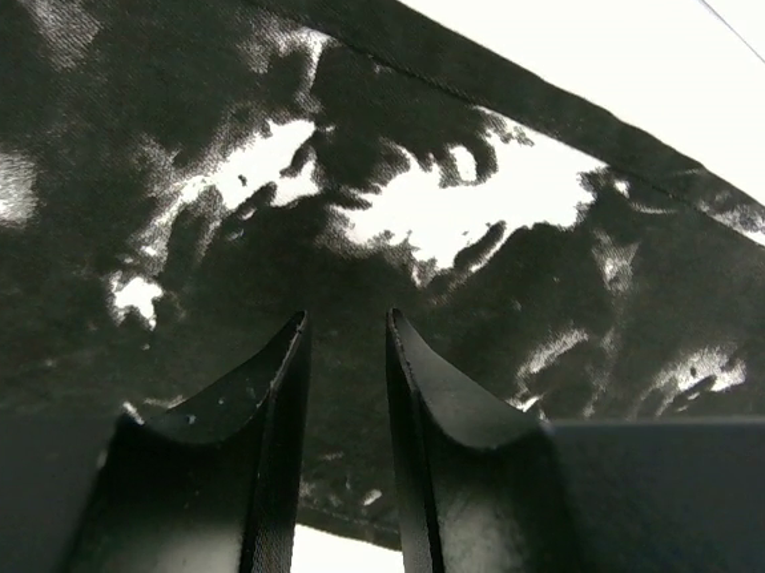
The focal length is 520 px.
Operator: What lateral offset do the fingertips have to make up to be aligned with the trousers at column 184, row 134? Measure in cm.
Robot: About 4.2 cm to the left, I think.
Operator: Does the TCP fall short of the trousers at column 184, row 134 after 1 cm along its heading? (yes/no)
Robot: yes
